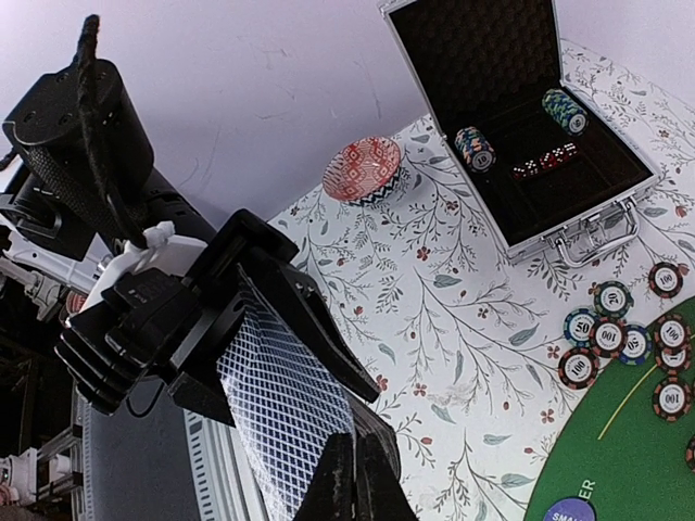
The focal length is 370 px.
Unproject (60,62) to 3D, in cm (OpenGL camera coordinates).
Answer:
(-41.8, 28.4, -36.9)

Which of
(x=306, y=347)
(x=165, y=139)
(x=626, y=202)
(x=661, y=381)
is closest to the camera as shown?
(x=306, y=347)

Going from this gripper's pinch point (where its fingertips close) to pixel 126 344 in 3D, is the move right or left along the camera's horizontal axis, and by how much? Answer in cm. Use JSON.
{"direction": "left", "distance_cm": 5.6}

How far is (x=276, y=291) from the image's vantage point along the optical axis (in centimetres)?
15.4

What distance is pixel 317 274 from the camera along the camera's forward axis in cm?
50.9

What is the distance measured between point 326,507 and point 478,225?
408mm

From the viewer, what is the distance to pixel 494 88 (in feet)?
1.42

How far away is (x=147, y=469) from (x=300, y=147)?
60.6 cm

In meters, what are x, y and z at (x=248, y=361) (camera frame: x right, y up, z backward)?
(-0.042, -0.043, -0.147)

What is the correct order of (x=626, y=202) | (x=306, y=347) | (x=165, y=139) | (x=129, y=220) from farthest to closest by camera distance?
(x=165, y=139), (x=626, y=202), (x=306, y=347), (x=129, y=220)

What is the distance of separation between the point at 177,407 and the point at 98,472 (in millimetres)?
290

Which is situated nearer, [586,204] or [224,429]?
[586,204]

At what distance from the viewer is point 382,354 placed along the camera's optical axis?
40.1 centimetres

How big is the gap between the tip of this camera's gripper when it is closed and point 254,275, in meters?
0.09

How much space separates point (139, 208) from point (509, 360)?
0.34 m

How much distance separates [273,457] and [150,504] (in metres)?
0.52

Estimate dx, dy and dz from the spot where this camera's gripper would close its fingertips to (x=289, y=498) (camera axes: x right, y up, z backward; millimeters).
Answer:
(-22, -31, -16)

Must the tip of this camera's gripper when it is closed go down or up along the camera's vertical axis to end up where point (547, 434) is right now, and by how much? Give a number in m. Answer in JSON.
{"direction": "down", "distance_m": 0.107}

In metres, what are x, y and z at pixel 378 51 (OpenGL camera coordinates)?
(0.048, 0.336, -0.537)

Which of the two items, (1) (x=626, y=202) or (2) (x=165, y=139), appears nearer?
(1) (x=626, y=202)

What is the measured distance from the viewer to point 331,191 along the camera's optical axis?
1.673ft

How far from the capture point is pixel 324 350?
0.15 meters

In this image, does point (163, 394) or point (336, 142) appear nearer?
point (163, 394)

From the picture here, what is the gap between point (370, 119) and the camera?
24.59 inches

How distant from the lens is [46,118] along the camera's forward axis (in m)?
0.11

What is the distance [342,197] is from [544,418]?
0.37 m

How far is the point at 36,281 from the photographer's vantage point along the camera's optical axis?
0.97 metres
